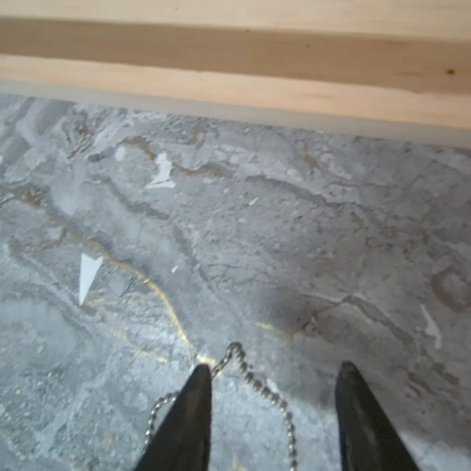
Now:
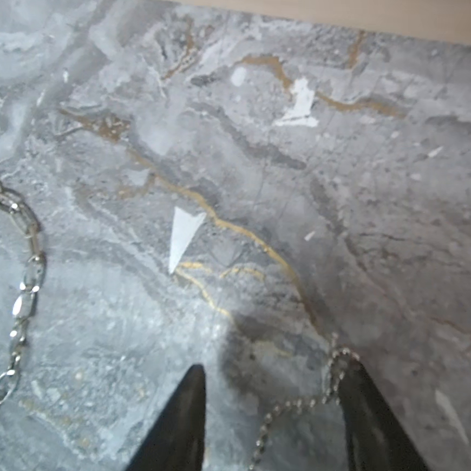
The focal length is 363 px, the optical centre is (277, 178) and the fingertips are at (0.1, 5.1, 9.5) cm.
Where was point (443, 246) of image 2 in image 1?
[263, 270]
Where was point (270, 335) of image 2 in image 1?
[152, 346]
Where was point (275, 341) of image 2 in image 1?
[156, 351]
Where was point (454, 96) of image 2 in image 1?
[262, 161]
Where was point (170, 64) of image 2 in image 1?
[73, 146]
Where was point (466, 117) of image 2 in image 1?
[271, 175]
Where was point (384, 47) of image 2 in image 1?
[215, 128]
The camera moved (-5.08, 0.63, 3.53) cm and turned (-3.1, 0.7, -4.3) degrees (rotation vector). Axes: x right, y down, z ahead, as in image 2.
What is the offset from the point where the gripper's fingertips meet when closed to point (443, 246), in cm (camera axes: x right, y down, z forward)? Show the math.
Match in image 1: (263, 270)
Lens distortion: small
With the camera's turn undone = (263, 270) rotated by (3.1, -0.7, 4.3) degrees = (253, 248)
Disparity in x = 253 - 443 = -190 px
Pixels from centre = 253 - 277 = -24 px
Depth = (focal length * move right - pixels from centre * move ahead) / disparity = (363 * (-5.08) - (-24) * 3.53) / (-190) = (-1844.04 - (-84.72)) / (-190) = -1759.32 / (-190) = 9.3 cm
Right of the camera = (x - centre x) * depth / focal length = (443 - 277) * 9.3 / 363 = 4.3 cm
Down from the camera = (y - centre y) * depth / focal length = (246 - 178) * 9.3 / 363 = 1.7 cm
Offset = (right, down, depth) - fingertips = (4.3, 1.7, 9.3) - (0.1, 5.1, 9.5) = (4.2, -3.4, -0.2) cm
Between the fingers? no
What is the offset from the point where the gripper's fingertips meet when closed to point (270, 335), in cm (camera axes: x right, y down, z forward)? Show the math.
Match in image 1: (152, 346)
Lens distortion: small
With the camera's turn undone = (152, 346) rotated by (3.1, -0.7, 4.3) degrees = (139, 314)
Disparity in x = 139 - 270 = -131 px
Pixels from centre = 139 - 277 = -138 px
Depth = (focal length * move right - pixels from centre * move ahead) / disparity = (363 * (-5.08) - (-138) * 3.53) / (-131) = (-1844.04 - (-487.14)) / (-131) = -1356.9 / (-131) = 10.4 cm
Right of the camera ≈ -0.2 cm
Down from the camera ≈ 4.2 cm
Offset = (right, down, depth) - fingertips = (-0.2, 4.2, 10.4) - (0.1, 5.1, 9.5) = (-0.3, -0.9, 0.9) cm
Between the fingers? maybe
